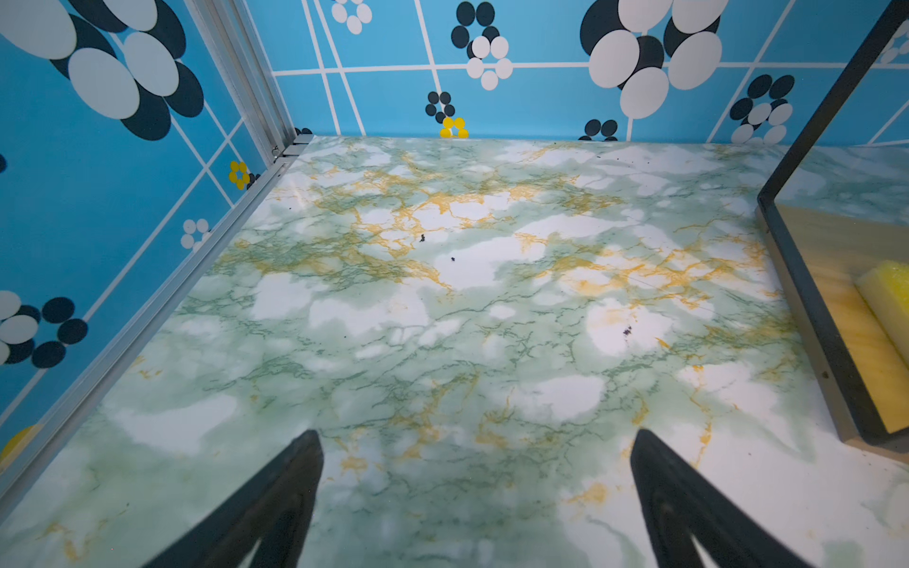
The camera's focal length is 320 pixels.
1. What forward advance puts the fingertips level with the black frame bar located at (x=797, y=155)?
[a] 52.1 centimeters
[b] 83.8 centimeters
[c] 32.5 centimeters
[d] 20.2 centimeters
[d]
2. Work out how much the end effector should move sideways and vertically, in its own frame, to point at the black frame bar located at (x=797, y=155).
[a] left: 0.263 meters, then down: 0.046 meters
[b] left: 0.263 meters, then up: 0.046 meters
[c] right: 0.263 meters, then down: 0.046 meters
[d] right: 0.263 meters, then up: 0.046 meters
[d]
